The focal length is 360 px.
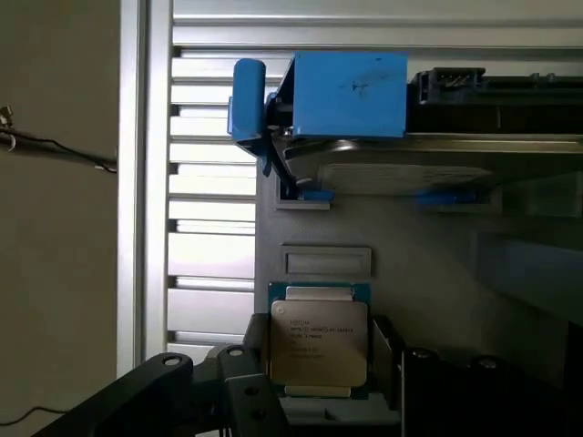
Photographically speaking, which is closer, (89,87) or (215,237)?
(215,237)

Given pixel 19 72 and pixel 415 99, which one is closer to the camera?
pixel 415 99

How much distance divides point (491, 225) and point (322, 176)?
141mm

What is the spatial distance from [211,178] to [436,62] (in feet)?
0.547

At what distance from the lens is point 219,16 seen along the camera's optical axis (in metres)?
0.239

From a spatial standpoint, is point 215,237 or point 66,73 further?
point 66,73

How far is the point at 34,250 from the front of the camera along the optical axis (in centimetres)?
113.1

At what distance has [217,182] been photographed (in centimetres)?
24.3

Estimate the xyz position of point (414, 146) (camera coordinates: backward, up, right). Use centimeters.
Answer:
(-8.6, 1.8, 3.0)

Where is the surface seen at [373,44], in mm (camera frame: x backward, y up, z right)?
(-233, 117, 54)

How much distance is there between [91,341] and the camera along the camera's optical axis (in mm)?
1124

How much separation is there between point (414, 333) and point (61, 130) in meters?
1.246

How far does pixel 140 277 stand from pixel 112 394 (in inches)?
7.02

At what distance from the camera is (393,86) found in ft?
0.259

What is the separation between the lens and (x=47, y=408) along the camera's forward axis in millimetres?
1147

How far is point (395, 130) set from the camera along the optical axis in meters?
0.078

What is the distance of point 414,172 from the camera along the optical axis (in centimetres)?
12.6
